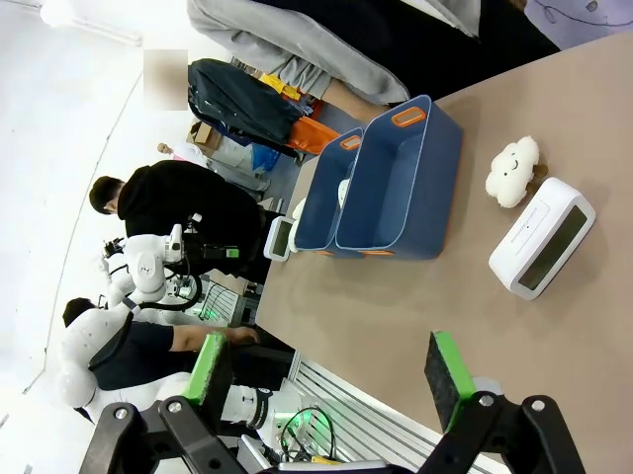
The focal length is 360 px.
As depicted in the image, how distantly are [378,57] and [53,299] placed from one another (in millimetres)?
4907

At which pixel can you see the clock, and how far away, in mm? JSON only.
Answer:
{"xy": [543, 236], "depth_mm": 321}

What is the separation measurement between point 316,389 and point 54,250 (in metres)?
4.49

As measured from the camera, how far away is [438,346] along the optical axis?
4.81 inches

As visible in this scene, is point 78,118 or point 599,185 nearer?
point 599,185

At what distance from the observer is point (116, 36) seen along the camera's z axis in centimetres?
380.4

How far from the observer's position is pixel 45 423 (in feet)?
8.99

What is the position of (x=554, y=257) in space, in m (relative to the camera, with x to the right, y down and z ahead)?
(0.267, 0.015, 0.343)

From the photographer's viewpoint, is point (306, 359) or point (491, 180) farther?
point (306, 359)

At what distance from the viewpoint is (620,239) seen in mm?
292

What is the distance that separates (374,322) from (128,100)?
16.961 ft

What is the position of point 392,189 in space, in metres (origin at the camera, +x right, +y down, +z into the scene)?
(0.152, -0.110, 0.710)

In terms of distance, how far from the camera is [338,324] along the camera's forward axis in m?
0.74

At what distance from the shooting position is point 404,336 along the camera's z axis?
561 mm

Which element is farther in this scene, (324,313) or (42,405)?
(42,405)

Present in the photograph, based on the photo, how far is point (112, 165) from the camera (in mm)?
4355

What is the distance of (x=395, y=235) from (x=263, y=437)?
769 mm

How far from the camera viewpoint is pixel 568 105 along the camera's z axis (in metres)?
0.39
